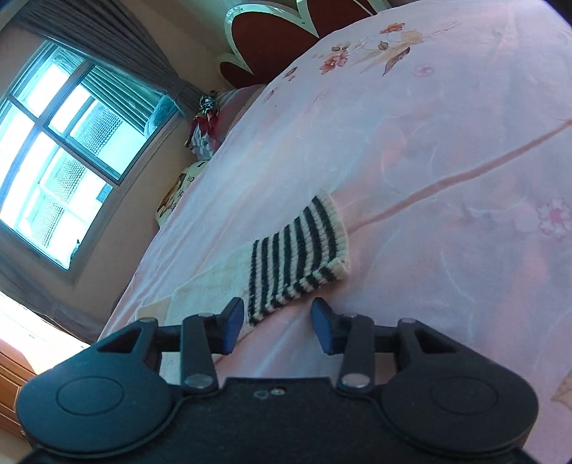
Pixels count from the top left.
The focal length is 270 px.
Q1. Which object, the headboard at [272, 40] or the striped cuff at [298, 254], has more distance to the camera?
A1. headboard

Q2. Which object, the spot at [172, 58] or the spot at [299, 344], has more distance to the camera?
A2. spot at [172, 58]

Q3. Which object, the spot at [339, 120] or the spot at [203, 242], has more distance to the camera?
A3. spot at [203, 242]

Q4. Which object, the spot at [134, 94] or the spot at [428, 127], has more distance to the camera?
A4. spot at [134, 94]

Q5. So is the spot at [73, 174] further from the camera than 110 in, would you say? Answer yes or no.
A5. No

Q6. how far apart the striped cuff at [298, 254] and the headboard at [272, 40]
(Unit: inches) Leave out the unit.
A6. 55.1

Q7. Distance from the spot at [299, 344] to the spot at [428, 127] in inches? Leave out the unit.
A7. 6.5

